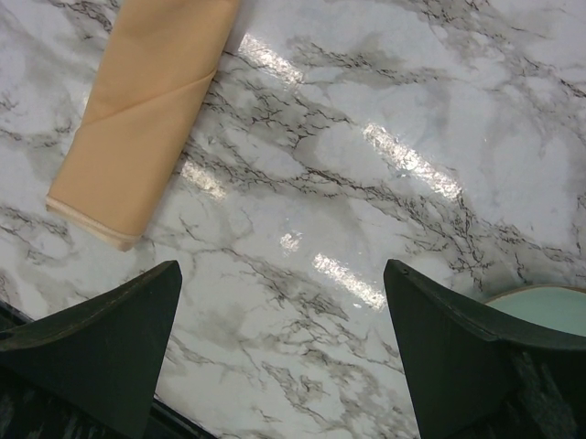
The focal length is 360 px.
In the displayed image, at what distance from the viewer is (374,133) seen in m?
0.295

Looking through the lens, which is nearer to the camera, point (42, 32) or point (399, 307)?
point (399, 307)

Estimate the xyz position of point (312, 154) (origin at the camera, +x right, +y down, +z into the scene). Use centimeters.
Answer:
(1.5, -5.7, 30.5)

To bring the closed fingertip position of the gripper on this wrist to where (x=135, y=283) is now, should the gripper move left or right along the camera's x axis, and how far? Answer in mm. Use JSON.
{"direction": "left", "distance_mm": 45}

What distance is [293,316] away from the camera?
346 millimetres

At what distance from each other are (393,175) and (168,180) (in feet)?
0.650

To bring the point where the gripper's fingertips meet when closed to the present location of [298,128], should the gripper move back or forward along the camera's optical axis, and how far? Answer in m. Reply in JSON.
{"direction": "forward", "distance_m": 0.152}

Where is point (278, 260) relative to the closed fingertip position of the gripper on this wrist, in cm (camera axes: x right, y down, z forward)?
(-0.9, 1.6, 18.4)

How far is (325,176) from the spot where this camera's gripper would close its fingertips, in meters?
0.173

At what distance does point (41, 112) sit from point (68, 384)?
33.3 centimetres

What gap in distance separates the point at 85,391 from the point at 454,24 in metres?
0.315

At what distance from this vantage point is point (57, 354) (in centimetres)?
7.3

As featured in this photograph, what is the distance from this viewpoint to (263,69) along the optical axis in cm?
29.2

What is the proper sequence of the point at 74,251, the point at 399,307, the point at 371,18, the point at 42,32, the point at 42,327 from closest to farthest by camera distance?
the point at 42,327
the point at 399,307
the point at 371,18
the point at 42,32
the point at 74,251

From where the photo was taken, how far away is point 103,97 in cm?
29.4

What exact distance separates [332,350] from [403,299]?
24.8cm

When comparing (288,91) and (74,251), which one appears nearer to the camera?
(288,91)

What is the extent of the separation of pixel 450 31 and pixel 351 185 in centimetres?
13.9

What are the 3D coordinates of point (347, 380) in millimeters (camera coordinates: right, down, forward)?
(52, 160, 358)

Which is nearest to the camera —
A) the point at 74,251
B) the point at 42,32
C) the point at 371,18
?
the point at 371,18

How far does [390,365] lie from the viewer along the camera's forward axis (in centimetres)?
34.8

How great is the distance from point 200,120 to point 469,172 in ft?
0.756

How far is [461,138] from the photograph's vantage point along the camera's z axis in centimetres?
28.9

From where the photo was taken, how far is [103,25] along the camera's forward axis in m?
0.296

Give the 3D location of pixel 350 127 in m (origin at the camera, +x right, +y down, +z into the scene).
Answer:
(0.045, -0.077, 0.296)

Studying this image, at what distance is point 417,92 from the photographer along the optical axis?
11.17 inches
